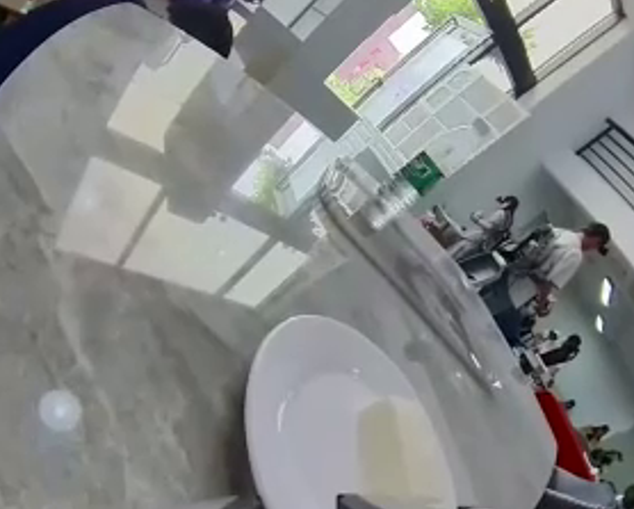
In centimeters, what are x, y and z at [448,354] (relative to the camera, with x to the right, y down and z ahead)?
(15.6, 11.4, 38.0)

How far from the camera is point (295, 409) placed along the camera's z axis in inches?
5.12

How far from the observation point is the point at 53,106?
151 mm

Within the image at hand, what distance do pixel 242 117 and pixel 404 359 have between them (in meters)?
0.294

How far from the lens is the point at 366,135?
3.408 metres

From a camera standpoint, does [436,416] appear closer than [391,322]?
Yes

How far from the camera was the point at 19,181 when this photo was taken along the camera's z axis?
0.353 feet

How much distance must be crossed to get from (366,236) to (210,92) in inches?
9.09

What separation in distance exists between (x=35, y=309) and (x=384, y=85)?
183.90 inches

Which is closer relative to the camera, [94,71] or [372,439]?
[372,439]

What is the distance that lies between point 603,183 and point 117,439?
5.725 m

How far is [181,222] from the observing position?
16.8 centimetres

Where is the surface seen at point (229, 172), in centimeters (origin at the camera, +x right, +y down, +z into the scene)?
(-6.3, -6.2, 25.0)

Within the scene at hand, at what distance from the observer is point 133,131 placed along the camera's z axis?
0.191 m

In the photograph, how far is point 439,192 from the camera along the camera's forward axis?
10.588 feet

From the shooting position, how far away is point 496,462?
296 mm

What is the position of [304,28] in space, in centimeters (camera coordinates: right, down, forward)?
(-5.1, -116.9, 168.2)

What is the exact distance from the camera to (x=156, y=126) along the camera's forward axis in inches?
8.47

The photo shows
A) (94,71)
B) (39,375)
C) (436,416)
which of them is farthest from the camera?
(436,416)

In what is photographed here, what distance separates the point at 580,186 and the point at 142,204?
5.629m

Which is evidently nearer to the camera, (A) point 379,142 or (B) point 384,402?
(B) point 384,402

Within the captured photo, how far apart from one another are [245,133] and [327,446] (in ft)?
0.967

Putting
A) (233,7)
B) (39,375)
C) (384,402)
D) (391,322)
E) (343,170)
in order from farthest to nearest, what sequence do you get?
(233,7) > (343,170) > (391,322) > (384,402) > (39,375)
